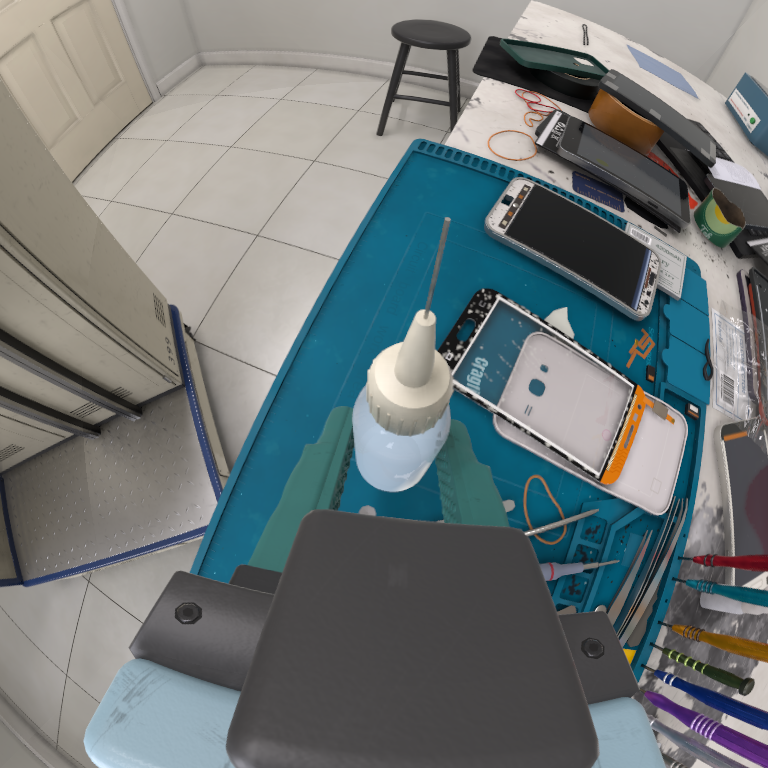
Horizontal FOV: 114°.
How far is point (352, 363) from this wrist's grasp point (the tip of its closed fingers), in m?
0.075

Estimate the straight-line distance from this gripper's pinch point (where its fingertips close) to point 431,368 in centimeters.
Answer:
7.4

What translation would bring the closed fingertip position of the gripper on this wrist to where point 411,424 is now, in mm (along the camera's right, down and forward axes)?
(2, -9, -59)

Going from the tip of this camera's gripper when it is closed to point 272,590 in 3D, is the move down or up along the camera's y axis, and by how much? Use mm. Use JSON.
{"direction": "down", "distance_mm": 20}

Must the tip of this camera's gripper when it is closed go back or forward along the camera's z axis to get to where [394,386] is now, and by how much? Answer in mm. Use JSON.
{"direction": "back", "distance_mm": 64}

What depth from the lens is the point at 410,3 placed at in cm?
108.7

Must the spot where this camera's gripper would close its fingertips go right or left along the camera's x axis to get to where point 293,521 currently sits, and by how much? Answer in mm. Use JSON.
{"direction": "left", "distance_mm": 28}

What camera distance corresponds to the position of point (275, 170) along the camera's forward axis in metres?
1.269

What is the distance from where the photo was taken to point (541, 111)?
0.331 meters

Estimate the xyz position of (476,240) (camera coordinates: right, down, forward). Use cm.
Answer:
(6.8, -10.5, 26.3)

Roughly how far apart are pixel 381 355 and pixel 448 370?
0.064ft

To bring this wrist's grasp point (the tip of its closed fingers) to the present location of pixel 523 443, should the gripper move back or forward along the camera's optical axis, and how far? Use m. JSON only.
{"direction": "forward", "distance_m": 0.049}

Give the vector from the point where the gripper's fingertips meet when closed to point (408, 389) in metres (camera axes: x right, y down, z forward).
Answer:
(0.001, -0.019, -0.064)

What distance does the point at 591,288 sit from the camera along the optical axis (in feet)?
0.798

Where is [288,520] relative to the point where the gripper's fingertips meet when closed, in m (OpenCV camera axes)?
(-0.029, 0.013, -0.078)

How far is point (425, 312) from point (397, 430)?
1.75 inches

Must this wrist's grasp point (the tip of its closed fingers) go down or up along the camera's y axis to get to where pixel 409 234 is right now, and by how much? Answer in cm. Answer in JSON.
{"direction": "up", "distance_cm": 12.8}

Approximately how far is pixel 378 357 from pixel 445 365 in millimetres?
19

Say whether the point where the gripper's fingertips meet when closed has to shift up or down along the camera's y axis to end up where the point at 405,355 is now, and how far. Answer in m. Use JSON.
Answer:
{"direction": "up", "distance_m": 0.027}

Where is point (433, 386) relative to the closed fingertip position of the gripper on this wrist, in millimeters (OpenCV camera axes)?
(8, -20, -63)
